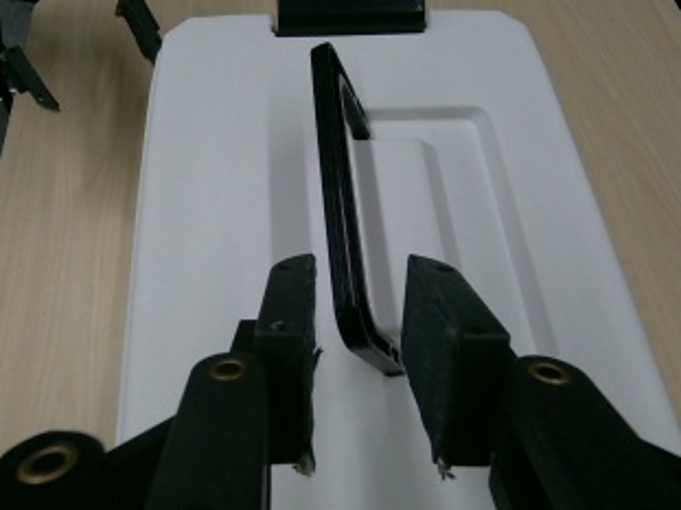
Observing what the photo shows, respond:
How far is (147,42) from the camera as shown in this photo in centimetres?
30.1

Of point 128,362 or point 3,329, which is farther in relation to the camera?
point 3,329

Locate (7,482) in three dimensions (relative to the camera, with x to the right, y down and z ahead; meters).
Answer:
(-0.038, 0.026, 0.051)

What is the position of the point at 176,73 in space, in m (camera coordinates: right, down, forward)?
(-0.076, -0.084, 0.214)

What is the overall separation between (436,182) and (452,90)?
51mm

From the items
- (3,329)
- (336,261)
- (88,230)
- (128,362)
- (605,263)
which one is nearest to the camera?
(336,261)

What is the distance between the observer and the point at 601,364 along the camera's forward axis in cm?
17.0

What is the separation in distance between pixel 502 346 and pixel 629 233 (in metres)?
0.34

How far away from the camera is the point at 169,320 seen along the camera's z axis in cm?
16.7

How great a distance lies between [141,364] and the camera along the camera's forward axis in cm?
16.0

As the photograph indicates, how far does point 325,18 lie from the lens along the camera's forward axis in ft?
0.75

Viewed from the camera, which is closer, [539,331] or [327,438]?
[327,438]

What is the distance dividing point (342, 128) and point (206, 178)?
0.06 metres

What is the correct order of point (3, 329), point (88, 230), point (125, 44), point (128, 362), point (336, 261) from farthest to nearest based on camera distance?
1. point (125, 44)
2. point (88, 230)
3. point (3, 329)
4. point (128, 362)
5. point (336, 261)

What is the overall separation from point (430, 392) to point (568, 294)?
117mm

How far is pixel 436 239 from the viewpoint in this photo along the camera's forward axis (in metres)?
0.19

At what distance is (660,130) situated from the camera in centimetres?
40.1

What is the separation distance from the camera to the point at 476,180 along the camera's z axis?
0.683 feet

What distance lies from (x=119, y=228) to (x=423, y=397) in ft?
0.96

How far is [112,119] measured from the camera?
36.1 cm

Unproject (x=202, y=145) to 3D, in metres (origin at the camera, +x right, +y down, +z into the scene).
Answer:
(-0.059, -0.046, 0.199)

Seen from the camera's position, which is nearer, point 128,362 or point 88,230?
point 128,362

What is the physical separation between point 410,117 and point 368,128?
0.88 inches
